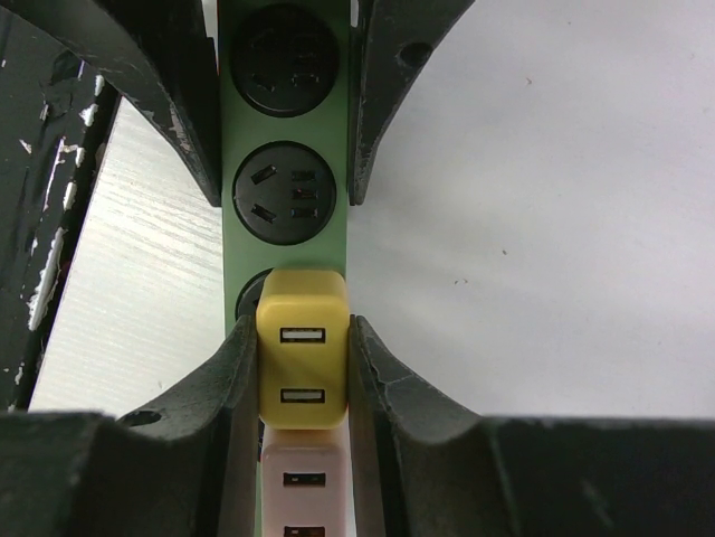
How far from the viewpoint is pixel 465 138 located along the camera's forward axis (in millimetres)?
205

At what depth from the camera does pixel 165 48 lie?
115mm

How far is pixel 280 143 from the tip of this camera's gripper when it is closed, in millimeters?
62

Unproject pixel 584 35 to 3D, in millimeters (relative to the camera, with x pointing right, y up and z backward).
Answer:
(91, 94, -204)

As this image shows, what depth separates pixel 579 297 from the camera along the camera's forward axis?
225mm

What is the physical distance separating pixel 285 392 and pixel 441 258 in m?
0.105

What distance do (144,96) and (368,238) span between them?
11.1cm

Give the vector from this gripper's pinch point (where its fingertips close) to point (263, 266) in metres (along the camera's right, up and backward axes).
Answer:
(-0.018, 0.018, -0.024)

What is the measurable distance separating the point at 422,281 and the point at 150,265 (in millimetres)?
118

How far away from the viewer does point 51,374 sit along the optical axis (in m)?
0.202

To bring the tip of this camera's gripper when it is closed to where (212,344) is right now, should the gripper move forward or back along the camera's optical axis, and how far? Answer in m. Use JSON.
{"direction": "forward", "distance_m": 0.059}

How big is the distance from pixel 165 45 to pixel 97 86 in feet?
0.290

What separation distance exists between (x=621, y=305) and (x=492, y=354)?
6.2cm

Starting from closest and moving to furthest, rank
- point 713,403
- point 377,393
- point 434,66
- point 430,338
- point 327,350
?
point 377,393 < point 327,350 < point 434,66 < point 430,338 < point 713,403

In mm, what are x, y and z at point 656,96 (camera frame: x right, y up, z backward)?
(123, 71, -212)

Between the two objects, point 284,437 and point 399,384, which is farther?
point 284,437

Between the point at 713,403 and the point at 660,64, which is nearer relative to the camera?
the point at 660,64

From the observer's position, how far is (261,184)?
0.164 m

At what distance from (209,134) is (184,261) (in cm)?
7.0

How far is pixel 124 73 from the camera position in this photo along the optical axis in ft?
0.357

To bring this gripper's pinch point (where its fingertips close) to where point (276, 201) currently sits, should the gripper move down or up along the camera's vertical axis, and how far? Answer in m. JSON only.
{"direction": "up", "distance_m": 0.040}

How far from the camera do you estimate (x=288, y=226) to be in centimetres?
16.8

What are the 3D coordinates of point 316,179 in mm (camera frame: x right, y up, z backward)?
(-14, 31, -167)

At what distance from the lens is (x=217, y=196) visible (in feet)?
0.551

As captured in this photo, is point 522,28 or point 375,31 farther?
point 522,28

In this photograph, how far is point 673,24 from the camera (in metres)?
0.207

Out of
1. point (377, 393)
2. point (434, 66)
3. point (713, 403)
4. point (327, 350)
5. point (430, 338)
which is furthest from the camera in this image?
point (713, 403)
